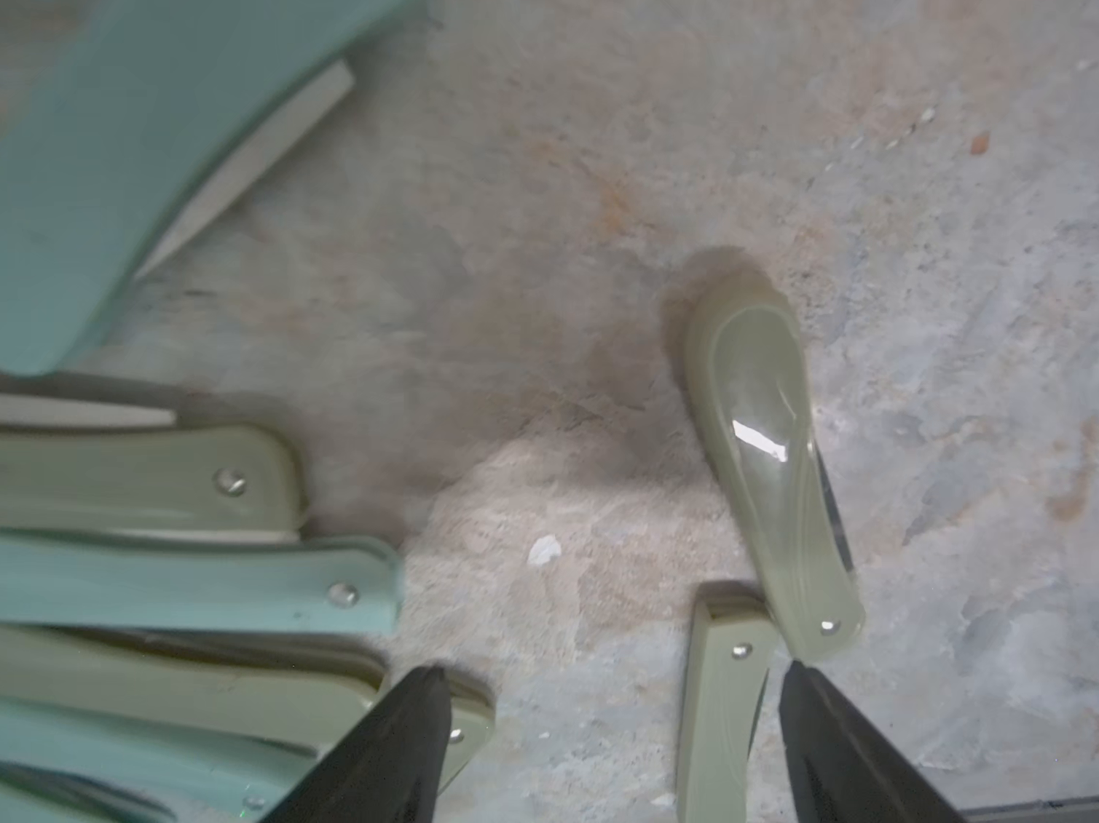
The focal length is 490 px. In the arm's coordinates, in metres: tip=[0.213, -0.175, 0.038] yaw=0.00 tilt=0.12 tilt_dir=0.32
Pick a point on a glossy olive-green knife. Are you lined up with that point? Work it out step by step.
Glossy olive-green knife: pixel (762, 464)
Where the gripper would land: (606, 572)
Gap right in the image ≈ 0.034 m
Gap up in the image ≈ 0.031 m
Image right, in the arm's axes = (cos(yaw), sin(yaw)) = (cos(0.00), sin(0.00)) = (1.000, 0.000)
Image up, in the arm's axes = (-sin(yaw), cos(yaw)) = (0.000, 1.000)
Move = gap right × image right + gap up × image up = 0.034 × (1.000, 0.000) + 0.031 × (0.000, 1.000) = (0.034, 0.031) m
Goal = tip + move = (0.213, -0.175) + (0.034, 0.031) = (0.247, -0.144) m
Distance to move = √(0.034² + 0.031²) = 0.046 m
Lined up (within 0.02 m)? 0.046 ≥ 0.02, so no
